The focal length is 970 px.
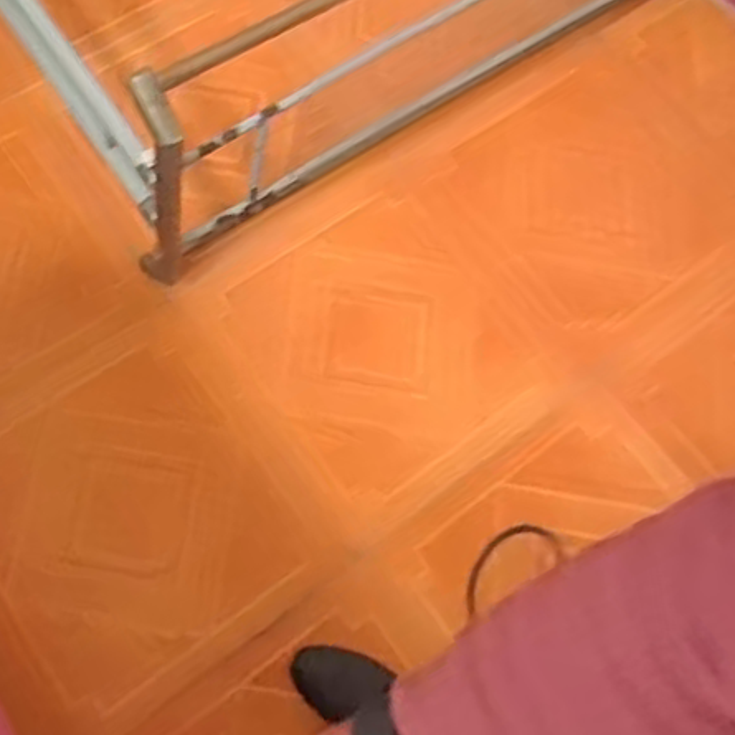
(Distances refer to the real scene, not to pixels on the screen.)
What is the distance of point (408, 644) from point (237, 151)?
795 millimetres

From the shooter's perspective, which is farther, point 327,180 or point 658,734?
point 327,180

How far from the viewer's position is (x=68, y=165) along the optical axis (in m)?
1.574

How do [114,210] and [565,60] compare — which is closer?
[114,210]

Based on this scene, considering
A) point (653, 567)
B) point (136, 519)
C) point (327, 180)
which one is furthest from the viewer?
point (327, 180)

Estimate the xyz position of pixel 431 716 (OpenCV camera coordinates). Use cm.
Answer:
(2.5, 15.3, 46.8)

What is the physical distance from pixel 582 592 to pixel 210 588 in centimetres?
104.7

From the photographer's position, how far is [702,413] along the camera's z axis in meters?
1.704

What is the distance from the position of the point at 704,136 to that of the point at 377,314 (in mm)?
680

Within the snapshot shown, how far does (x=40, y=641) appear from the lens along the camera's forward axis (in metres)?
1.313

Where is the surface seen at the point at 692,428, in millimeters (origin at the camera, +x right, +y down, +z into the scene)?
(502, 87, 1686)

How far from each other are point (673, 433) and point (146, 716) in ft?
2.992

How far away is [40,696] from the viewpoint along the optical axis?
1.300m

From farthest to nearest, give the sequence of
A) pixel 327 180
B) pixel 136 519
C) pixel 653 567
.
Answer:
pixel 327 180 → pixel 136 519 → pixel 653 567

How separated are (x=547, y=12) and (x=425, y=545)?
0.975 meters

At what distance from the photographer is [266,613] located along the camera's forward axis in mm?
1427

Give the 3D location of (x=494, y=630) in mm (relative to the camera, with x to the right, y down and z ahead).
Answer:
(52, 113, 462)

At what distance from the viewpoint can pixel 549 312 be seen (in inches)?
67.47

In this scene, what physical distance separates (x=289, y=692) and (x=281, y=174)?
2.626 feet

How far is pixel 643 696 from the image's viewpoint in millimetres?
428

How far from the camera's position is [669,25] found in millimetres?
1876

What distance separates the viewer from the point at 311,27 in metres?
1.773

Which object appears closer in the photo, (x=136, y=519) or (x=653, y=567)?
(x=653, y=567)
